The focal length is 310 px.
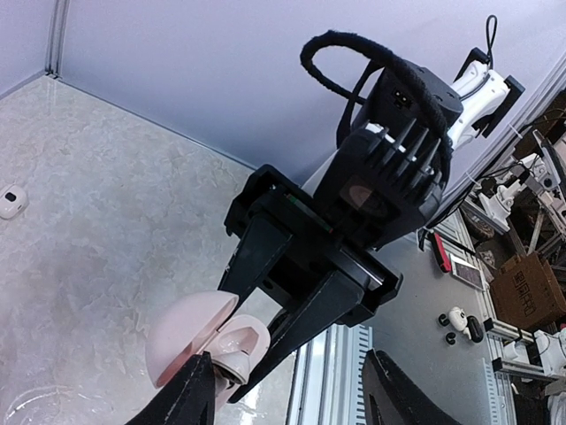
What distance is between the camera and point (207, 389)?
87mm

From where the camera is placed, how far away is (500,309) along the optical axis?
2.273 meters

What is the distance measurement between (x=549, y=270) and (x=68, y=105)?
3224mm

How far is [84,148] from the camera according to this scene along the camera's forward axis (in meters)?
0.460

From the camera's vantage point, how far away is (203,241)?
1.510 feet

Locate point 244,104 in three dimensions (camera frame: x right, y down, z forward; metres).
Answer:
(-0.081, -0.225, 0.618)

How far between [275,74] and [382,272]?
514mm

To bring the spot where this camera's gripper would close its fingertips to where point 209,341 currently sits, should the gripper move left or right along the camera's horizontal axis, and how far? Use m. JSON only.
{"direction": "left", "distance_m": 0.029}

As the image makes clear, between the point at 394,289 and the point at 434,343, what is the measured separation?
19.20 inches

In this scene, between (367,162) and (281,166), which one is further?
(281,166)

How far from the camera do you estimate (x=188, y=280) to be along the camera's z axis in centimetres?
40.6

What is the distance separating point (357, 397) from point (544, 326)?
98.01 inches

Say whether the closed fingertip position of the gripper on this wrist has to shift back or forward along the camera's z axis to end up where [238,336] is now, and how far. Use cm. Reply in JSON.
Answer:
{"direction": "forward", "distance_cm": 2.0}

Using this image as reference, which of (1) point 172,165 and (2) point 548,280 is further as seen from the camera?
(2) point 548,280

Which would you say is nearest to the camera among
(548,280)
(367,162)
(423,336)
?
(367,162)

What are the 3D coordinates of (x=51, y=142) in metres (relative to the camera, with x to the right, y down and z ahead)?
(-0.405, -0.122, 0.431)

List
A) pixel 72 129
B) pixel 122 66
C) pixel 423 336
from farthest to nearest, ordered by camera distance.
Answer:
pixel 122 66 > pixel 423 336 > pixel 72 129

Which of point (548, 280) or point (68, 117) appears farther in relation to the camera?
point (548, 280)

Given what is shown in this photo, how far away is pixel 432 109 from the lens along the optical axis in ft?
0.297

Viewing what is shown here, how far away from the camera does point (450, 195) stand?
0.670 meters

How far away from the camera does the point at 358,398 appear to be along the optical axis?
0.388 metres

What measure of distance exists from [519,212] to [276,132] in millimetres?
4162

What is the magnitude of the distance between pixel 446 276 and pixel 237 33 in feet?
2.354

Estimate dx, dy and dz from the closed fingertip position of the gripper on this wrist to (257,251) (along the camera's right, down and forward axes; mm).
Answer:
(-13, -33, 44)

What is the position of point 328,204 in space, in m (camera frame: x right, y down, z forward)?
(0.017, -0.003, 0.119)

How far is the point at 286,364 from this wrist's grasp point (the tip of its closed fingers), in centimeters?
32.7

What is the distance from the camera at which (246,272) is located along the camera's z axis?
134mm
